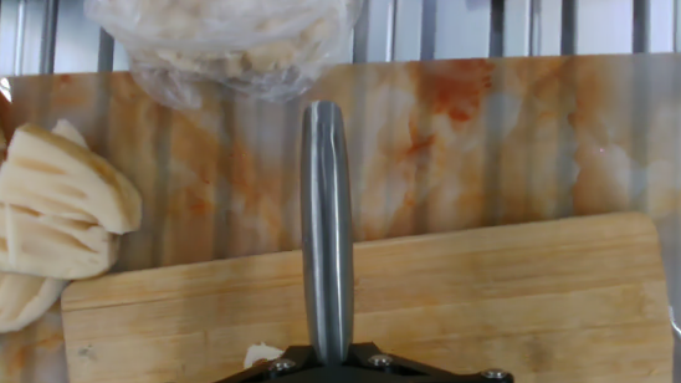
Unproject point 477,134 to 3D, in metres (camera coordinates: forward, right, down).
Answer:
(0.331, 0.081, -0.033)

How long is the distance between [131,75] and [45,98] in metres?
0.059

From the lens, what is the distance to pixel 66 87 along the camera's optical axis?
36.0 centimetres

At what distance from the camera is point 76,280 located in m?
0.331

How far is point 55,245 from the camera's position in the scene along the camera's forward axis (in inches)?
12.32

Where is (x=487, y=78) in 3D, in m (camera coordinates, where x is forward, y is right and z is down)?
(0.333, 0.086, -0.066)

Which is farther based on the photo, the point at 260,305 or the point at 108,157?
the point at 108,157

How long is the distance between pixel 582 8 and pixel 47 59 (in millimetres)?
332

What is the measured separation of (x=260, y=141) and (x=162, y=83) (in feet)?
0.219

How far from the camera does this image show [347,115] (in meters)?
0.340

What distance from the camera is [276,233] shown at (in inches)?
13.37

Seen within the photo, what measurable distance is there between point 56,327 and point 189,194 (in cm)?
11.8

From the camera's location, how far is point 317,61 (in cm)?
33.3

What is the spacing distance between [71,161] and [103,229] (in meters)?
0.042

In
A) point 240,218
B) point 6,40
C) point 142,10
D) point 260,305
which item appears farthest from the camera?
point 6,40

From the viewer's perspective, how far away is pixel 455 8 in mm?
340

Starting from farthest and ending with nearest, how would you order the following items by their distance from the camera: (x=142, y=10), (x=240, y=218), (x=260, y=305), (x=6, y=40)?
1. (x=6, y=40)
2. (x=240, y=218)
3. (x=260, y=305)
4. (x=142, y=10)

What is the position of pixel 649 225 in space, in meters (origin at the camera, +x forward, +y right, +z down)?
(0.301, 0.165, 0.018)

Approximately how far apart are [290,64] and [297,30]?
1.11 inches

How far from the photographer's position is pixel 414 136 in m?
0.335

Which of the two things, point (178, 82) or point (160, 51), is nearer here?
point (160, 51)

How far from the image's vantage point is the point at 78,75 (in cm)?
35.9
